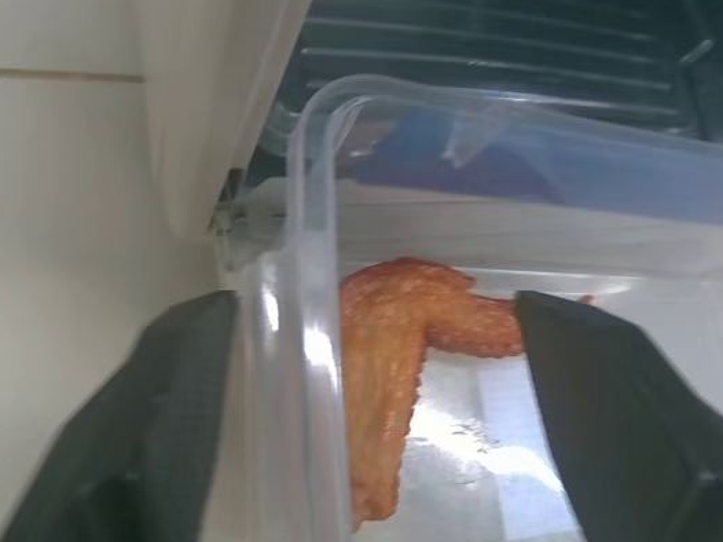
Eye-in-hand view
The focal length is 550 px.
distance from camera to the spot at (x=696, y=284): 23.7 cm.
extra camera distance the spot at (x=719, y=15) compared to the spot at (x=58, y=439): 18.6 cm.
the spot at (x=712, y=356) depth: 22.7 cm.
which farther the spot at (x=682, y=409) vs the spot at (x=524, y=307): The spot at (x=524, y=307).
